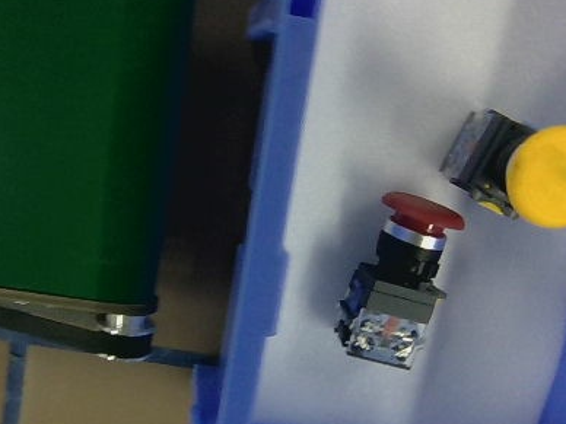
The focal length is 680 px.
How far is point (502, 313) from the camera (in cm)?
34.7
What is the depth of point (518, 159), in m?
0.254
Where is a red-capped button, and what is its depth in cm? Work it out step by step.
Position in the image: (419, 214)
Edge pixels: (382, 200), (457, 229)
Size in the image = √((457 - 382)² + (229 - 200)²) = 80 px
Physical size ≈ 3.6 cm
Depth = focal length · physical size / size in the image = 680 · 3.6 / 80 = 30.6 cm
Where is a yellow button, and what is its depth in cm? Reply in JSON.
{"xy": [559, 174], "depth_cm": 25.2}
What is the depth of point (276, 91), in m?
0.210
